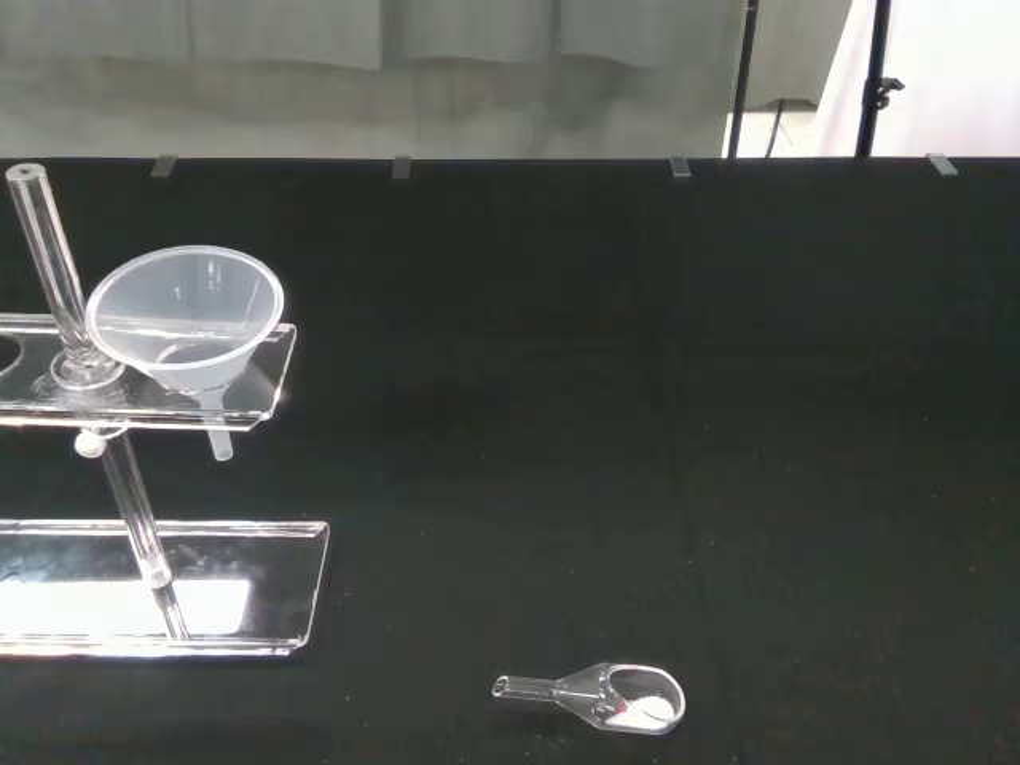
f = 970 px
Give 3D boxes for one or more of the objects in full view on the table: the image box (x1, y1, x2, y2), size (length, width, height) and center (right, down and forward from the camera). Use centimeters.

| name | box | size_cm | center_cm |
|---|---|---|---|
| clear plastic scoop | [491, 663, 685, 735] | [10.3, 3.1, 1.6] | [4.4, 17.6, 54.0] |

